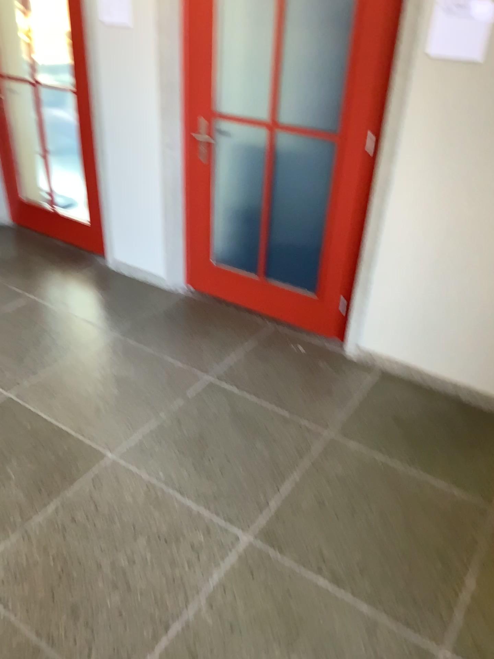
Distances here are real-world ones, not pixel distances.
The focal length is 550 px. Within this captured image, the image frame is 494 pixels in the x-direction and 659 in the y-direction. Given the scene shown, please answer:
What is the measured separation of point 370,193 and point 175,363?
1.31 m

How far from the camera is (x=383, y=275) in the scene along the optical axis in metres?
2.73

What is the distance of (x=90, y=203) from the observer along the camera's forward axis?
12.0ft

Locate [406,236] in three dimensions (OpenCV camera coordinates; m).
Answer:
(0.76, -0.40, 2.58)

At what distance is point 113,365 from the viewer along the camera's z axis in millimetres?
2857

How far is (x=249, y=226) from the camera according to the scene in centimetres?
357

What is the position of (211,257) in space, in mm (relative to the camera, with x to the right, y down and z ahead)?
(-228, -422, 3557)

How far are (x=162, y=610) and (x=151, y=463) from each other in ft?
2.09

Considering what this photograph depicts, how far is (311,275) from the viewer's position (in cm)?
306

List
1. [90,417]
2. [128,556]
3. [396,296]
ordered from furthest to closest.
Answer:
[396,296] → [90,417] → [128,556]

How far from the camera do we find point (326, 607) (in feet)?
5.84

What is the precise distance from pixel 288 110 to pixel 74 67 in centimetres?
145

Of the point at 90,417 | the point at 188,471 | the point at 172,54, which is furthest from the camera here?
the point at 172,54

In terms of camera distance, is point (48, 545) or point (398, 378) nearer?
point (48, 545)

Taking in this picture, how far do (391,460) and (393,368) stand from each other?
66 centimetres

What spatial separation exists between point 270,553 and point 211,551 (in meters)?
0.21

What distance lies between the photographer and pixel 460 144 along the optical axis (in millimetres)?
2275

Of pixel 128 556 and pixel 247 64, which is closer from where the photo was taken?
pixel 128 556

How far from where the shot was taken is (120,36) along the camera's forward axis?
2.98 meters

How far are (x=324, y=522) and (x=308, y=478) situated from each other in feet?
0.72

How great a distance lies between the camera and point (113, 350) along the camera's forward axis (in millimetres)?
2977

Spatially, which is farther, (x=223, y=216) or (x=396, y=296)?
(x=223, y=216)

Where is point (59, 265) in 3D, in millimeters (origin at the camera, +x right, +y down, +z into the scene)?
(-1304, -399, 3816)
